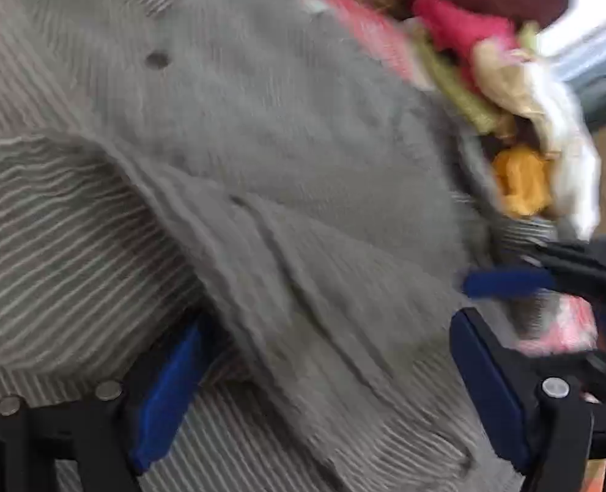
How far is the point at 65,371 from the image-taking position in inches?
3.17

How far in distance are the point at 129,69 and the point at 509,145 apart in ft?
1.217

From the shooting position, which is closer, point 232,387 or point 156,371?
point 156,371

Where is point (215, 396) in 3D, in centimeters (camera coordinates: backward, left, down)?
(-11.0, 2.8, 4.7)

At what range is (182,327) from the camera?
9.7 cm

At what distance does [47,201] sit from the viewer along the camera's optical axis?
8.7 cm

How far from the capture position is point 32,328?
0.253 feet

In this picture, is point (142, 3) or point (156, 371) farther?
point (142, 3)

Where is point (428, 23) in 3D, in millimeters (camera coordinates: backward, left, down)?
(-342, -133, -241)

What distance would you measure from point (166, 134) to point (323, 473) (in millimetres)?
137

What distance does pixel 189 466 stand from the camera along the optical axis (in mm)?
96

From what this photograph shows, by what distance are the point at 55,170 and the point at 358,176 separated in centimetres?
15.4

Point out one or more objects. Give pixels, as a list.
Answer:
- folded sleeve (246, 271)

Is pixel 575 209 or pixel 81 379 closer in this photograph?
pixel 81 379

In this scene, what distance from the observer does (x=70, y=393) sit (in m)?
0.081

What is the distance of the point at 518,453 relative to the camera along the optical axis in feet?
0.197

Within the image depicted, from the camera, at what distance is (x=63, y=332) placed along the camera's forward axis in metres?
0.083

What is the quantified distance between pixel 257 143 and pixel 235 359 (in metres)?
0.095
